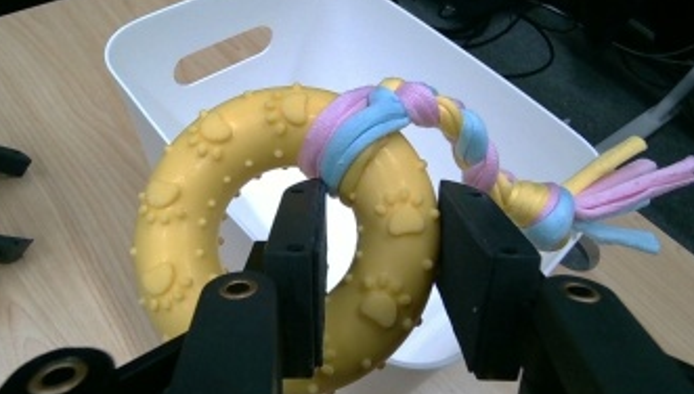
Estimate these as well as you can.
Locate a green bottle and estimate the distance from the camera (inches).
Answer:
This image doesn't seem to have a green bottle in it.
How much is the distance from point column 378, row 225 to point column 565, row 101, in inches?
Answer:
61.0 inches.
How far from the camera would you say the white bin @ column 342, row 24 is, in inches?
Answer:
14.1 inches.
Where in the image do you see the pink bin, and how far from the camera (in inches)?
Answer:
This photo doesn't show any pink bin.
